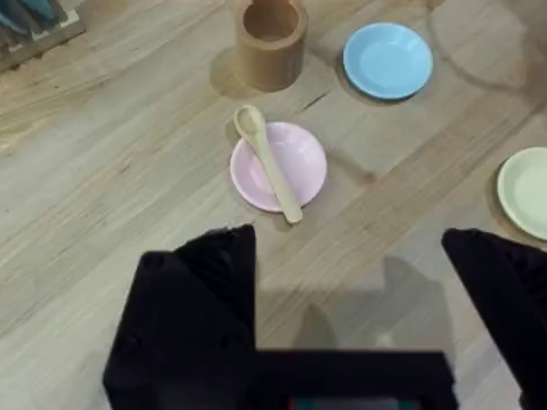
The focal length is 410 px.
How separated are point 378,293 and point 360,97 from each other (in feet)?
0.567

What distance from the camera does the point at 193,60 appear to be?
0.384 meters

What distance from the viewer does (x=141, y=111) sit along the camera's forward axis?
0.367 metres

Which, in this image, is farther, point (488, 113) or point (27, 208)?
point (488, 113)

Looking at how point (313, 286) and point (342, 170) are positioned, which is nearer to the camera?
point (313, 286)

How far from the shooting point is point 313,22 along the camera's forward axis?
401 mm

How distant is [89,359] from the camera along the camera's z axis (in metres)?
0.301

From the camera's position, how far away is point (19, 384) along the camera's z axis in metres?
0.295

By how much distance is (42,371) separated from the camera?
0.298m

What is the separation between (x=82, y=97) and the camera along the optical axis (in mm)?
370

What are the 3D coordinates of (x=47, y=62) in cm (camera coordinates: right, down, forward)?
(-21.1, -13.3, 38.0)

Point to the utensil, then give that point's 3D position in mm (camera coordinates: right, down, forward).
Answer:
(269, 162), at (-3, -34, 335)

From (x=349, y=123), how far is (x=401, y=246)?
4.54 inches

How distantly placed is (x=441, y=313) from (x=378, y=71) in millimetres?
215

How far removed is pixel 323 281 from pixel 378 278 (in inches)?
1.71

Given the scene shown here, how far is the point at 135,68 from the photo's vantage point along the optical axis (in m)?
0.380

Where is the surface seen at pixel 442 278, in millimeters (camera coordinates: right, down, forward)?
(131, 57, 327)

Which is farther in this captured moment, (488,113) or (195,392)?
(488,113)
